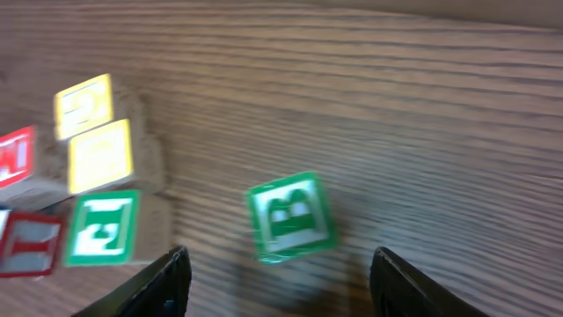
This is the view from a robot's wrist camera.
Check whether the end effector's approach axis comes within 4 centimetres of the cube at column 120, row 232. no
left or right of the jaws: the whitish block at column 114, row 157 left
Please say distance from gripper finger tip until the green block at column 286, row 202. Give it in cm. approximately 2.3 centimetres
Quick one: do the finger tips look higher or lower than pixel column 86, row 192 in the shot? lower
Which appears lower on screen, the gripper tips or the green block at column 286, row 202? the gripper tips
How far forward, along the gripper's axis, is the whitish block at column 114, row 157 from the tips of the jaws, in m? approximately 0.045 metres
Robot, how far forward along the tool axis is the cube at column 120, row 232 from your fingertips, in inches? approximately 0.8 inches
